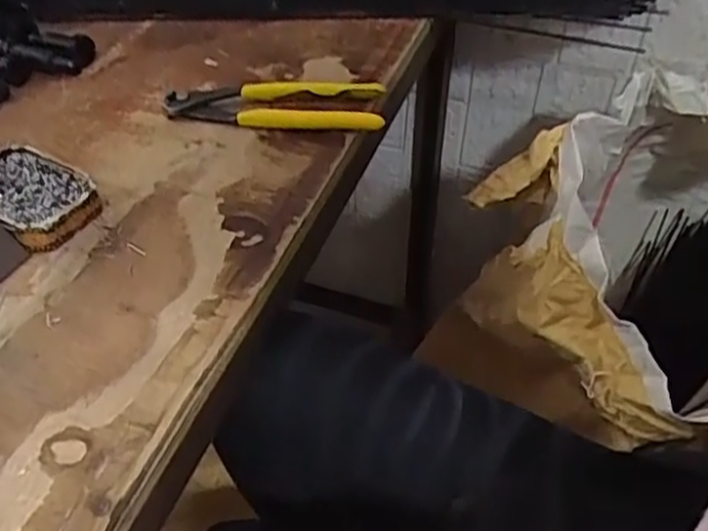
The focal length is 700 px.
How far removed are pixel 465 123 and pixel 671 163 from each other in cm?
22.4

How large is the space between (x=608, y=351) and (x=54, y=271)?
1.294 feet

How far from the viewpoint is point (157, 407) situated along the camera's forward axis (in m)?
0.354

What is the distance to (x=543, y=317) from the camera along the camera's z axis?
1.832 feet

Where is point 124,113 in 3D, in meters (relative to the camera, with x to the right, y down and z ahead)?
(-0.176, -0.116, 0.532)

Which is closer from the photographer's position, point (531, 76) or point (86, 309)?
point (86, 309)

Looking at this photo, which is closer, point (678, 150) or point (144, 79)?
point (144, 79)

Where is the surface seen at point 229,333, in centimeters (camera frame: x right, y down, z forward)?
(-6.9, 3.8, 38.8)

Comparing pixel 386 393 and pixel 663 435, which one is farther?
pixel 663 435

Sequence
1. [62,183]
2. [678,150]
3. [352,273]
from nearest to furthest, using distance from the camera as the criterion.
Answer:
[62,183], [678,150], [352,273]

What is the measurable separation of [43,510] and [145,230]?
0.607ft

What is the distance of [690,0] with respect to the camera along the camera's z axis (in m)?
0.664

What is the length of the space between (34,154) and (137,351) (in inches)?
6.90

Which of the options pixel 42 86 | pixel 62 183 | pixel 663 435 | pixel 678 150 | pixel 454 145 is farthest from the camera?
pixel 454 145

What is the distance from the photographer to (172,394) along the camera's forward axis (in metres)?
0.360

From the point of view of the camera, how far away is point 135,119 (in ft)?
1.721

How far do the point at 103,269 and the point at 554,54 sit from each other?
50.5cm

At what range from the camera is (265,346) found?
42.6 cm

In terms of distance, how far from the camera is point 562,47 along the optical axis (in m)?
0.704

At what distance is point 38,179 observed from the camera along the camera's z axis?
45.6cm

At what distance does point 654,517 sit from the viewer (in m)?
0.404

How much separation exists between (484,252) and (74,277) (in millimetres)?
674

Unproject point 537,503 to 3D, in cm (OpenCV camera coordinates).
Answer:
(10.7, 13.8, 41.2)
